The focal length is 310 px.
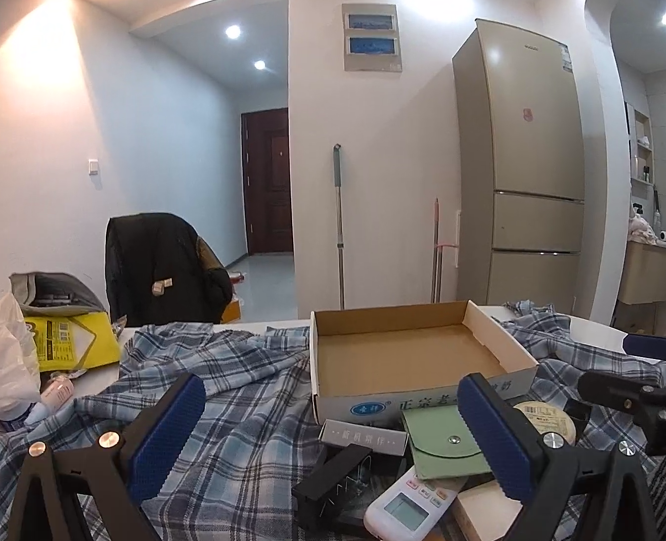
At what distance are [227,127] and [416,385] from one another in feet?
13.710

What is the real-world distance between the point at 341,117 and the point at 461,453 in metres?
1.659

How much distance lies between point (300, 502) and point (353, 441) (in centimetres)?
7.1

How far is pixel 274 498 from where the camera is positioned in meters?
0.177

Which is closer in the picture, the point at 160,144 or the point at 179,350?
the point at 179,350

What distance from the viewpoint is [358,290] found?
173.3cm

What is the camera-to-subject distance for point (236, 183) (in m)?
4.015

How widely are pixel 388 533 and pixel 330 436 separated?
0.093 metres

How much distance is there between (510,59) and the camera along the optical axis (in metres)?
0.915

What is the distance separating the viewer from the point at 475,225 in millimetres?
1369

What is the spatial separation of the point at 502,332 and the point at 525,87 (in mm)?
1236

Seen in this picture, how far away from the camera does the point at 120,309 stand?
119.1 centimetres

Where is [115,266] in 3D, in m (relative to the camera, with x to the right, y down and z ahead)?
(-1.010, -0.034, 1.151)

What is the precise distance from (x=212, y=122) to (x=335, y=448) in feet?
12.528

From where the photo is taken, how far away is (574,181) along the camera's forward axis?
3.354 feet

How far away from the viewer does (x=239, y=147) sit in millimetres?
4072

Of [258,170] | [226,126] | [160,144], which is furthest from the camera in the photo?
[258,170]

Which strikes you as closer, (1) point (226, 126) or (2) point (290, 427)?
(2) point (290, 427)

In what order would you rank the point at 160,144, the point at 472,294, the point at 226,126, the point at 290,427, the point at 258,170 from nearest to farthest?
the point at 290,427 < the point at 472,294 < the point at 160,144 < the point at 226,126 < the point at 258,170

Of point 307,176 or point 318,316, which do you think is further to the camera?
point 307,176

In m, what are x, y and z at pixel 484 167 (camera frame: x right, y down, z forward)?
(0.673, -0.466, 1.185)

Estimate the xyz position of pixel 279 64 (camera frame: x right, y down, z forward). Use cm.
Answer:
(-60.5, -238.3, 287.2)

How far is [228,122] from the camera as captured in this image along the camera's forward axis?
358.7cm
